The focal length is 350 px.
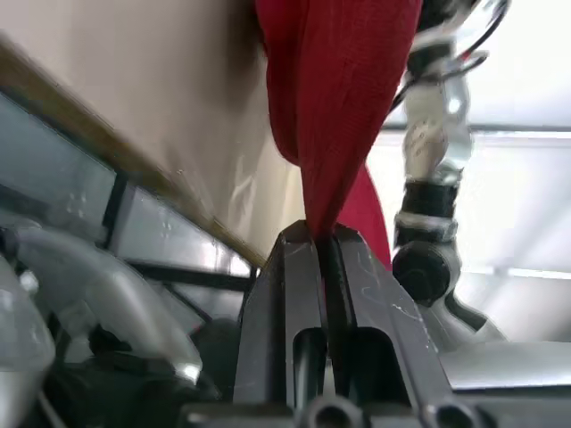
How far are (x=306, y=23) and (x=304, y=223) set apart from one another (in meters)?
0.072

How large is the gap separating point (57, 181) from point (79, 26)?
799 mm

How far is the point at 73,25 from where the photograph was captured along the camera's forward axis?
134mm

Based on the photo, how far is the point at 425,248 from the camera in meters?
0.367

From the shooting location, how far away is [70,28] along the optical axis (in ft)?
0.437

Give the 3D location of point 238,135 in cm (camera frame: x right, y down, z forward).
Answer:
(-3.7, -6.2, 27.5)

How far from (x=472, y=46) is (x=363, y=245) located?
337 mm

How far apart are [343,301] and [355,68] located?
0.049 m

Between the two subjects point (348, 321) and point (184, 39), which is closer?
point (348, 321)

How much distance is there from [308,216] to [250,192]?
9.33 inches

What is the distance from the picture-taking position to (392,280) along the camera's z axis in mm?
71

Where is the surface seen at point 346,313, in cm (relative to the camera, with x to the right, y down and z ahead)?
(1.1, 1.8, 6.4)

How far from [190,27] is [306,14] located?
4.44 inches

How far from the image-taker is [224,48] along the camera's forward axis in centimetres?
23.9

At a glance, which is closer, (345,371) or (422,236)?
(345,371)

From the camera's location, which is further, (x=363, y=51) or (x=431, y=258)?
(x=431, y=258)

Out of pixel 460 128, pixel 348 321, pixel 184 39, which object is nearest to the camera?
pixel 348 321

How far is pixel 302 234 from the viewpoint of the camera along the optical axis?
0.268ft

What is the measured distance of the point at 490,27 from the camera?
0.306 m

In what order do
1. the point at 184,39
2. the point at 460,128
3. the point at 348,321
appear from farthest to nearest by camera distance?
the point at 460,128 > the point at 184,39 > the point at 348,321

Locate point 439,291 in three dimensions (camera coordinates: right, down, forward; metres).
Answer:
(0.156, 0.077, 0.356)

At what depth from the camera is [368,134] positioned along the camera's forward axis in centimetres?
7.4

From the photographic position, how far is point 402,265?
0.377m
